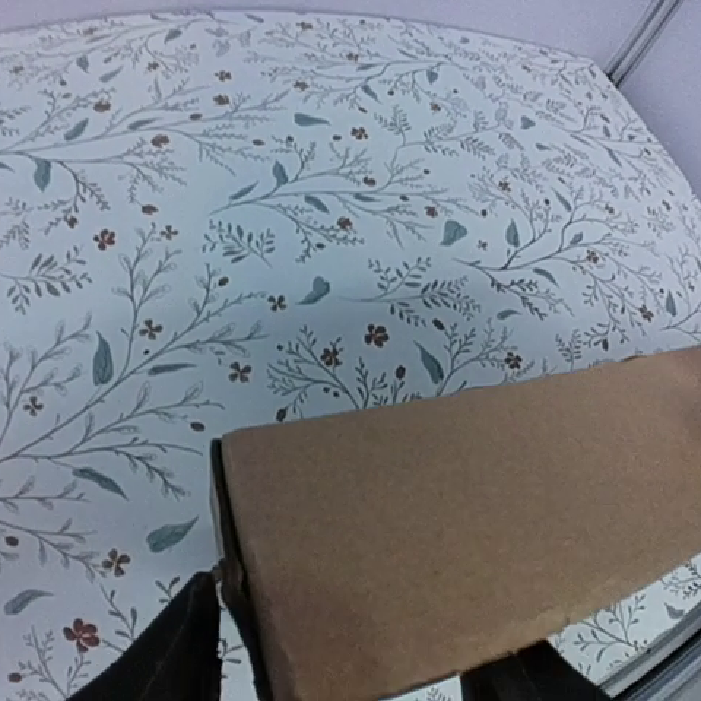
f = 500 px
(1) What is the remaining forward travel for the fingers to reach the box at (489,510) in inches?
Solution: 0.4
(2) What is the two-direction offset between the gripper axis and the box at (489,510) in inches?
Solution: 1.2 to the right and 0.7 up
